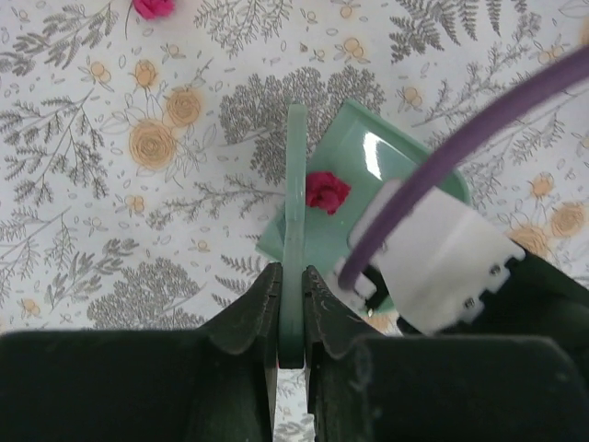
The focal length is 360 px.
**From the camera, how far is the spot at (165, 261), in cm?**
Looks like 31.5 centimeters.

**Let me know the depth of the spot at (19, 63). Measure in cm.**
28.5 centimeters or so.

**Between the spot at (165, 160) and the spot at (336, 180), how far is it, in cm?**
Approximately 14.3 centimeters.

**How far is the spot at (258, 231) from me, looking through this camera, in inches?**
It's about 12.1 inches away.

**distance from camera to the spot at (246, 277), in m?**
About 0.316 meters from the camera.

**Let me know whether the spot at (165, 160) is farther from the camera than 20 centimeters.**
yep

